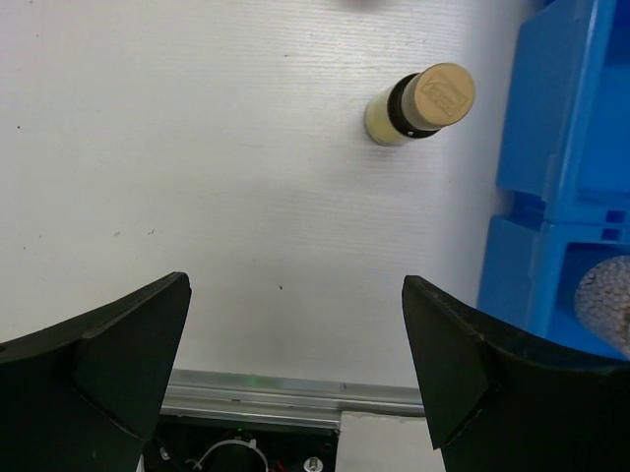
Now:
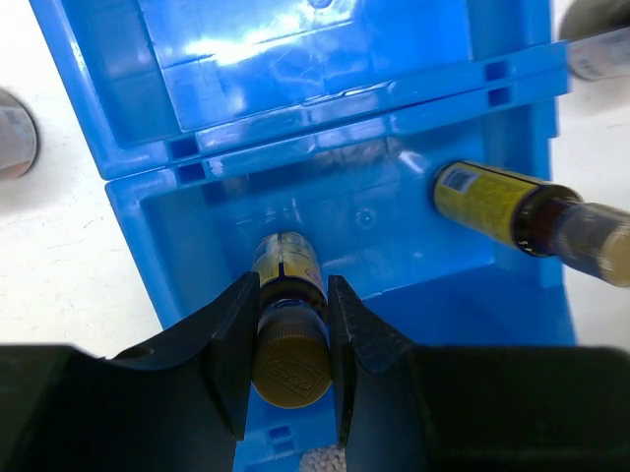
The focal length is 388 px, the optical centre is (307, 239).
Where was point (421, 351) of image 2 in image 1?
on the gripper
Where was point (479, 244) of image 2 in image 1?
out of view
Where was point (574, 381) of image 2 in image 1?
on the gripper
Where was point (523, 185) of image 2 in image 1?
out of view
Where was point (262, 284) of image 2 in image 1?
moved
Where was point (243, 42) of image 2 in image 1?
out of view
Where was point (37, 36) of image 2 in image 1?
out of view
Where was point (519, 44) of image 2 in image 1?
out of view
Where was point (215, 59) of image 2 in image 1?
out of view
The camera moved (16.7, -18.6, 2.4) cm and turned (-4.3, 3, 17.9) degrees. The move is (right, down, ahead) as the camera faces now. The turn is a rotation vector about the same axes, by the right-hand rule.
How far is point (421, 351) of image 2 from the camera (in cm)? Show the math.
Same point in image 1: it moves with the camera, so can't triangulate
Depth: about 3.5 cm
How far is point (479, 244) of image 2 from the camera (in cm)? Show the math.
Same point in image 1: out of view, so can't triangulate
Depth: about 30.0 cm
